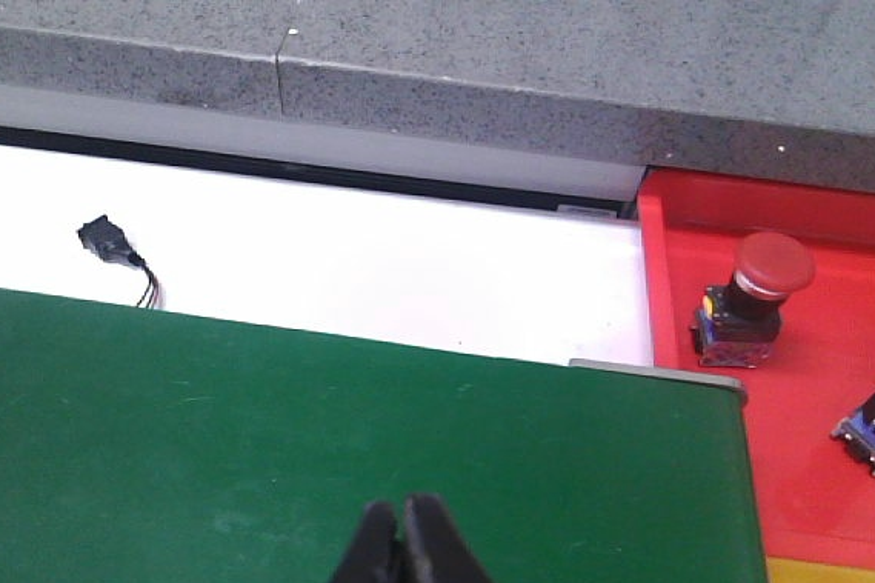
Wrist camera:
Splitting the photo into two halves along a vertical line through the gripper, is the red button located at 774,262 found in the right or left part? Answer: right
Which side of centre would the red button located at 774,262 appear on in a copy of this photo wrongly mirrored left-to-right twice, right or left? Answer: right
